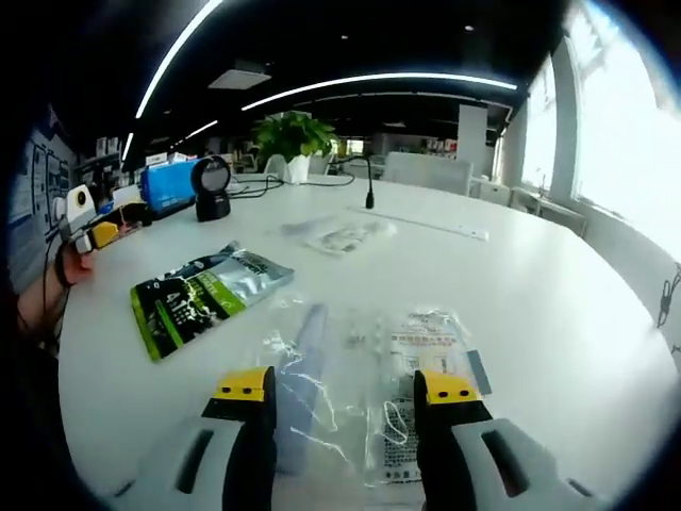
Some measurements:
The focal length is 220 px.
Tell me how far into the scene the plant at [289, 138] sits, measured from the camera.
74.1 cm
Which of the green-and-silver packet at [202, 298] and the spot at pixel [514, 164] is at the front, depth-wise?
The green-and-silver packet at [202, 298]
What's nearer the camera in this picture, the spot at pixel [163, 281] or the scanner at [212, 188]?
The spot at pixel [163, 281]
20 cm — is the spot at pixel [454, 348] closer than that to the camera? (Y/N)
Y
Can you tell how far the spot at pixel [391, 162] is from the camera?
106.4 cm
